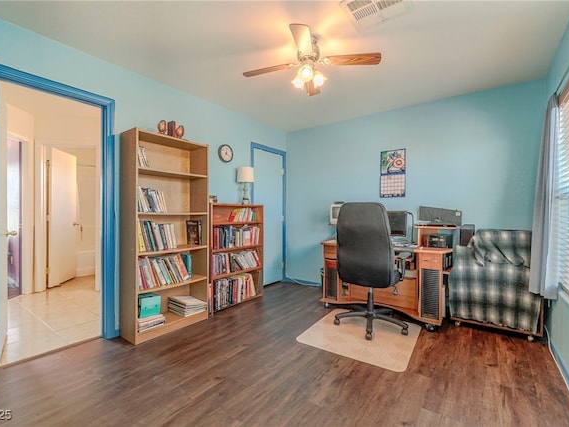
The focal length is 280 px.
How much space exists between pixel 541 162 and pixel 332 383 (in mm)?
2376

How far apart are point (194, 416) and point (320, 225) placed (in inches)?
120

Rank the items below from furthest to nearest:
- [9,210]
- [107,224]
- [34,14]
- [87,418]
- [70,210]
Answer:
[70,210]
[9,210]
[107,224]
[34,14]
[87,418]

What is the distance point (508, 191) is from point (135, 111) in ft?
12.5

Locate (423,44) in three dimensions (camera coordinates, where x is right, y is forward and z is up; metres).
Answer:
(1.07, 2.19, 1.30)

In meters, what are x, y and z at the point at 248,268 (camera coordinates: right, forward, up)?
(-0.46, 3.46, -0.69)

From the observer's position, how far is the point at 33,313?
2.83 meters

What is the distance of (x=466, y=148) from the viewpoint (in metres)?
3.16

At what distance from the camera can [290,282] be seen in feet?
14.3

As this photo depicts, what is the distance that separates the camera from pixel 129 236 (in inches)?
92.1

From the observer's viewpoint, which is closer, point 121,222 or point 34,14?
point 34,14

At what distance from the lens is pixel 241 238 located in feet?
11.3

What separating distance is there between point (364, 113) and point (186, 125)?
2.27 metres

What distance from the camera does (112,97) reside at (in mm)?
2408

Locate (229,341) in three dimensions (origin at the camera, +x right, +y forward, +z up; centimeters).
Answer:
(-47, 236, -109)

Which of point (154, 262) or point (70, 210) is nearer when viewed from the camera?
point (154, 262)

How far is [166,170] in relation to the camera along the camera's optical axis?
2.63 meters

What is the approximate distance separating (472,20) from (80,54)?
9.66ft

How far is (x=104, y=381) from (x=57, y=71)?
228 centimetres

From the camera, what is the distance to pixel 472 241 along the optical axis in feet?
9.05

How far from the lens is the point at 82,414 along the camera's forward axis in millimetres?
1465

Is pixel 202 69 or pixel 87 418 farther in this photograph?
pixel 202 69

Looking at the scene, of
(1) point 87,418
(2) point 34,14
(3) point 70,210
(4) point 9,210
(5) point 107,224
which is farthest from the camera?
(3) point 70,210
